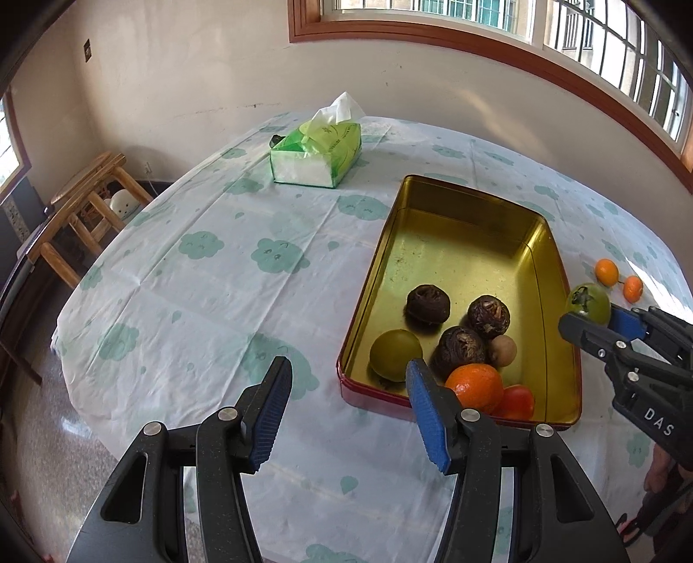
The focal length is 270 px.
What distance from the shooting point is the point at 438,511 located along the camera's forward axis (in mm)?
127

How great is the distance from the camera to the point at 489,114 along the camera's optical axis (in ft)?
1.841

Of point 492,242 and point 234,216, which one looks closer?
point 492,242

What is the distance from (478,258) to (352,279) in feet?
0.455

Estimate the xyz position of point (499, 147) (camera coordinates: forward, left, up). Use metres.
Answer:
(0.464, -0.344, 0.331)

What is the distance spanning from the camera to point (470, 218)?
0.282m

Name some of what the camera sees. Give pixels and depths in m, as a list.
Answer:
- green tissue box (318, 153): 0.299 m
- red tomato (518, 402): 0.146 m
- green fruit (396, 354): 0.169 m
- tablecloth (208, 277): 0.246 m
- small tan fruit (503, 350): 0.177 m

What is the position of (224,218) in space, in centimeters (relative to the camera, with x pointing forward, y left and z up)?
(30.3, 15.6, 9.6)

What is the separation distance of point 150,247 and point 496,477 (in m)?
0.390

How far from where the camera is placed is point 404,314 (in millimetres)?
220

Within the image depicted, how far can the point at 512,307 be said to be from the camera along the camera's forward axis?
223 mm

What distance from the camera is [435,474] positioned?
0.144 metres

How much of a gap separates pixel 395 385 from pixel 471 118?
2.576ft

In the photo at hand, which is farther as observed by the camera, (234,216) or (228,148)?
(228,148)

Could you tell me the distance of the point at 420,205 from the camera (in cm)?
29.2

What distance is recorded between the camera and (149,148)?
1146 millimetres

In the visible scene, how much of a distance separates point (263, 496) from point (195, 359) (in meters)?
0.124

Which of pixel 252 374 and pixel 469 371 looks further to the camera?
pixel 252 374
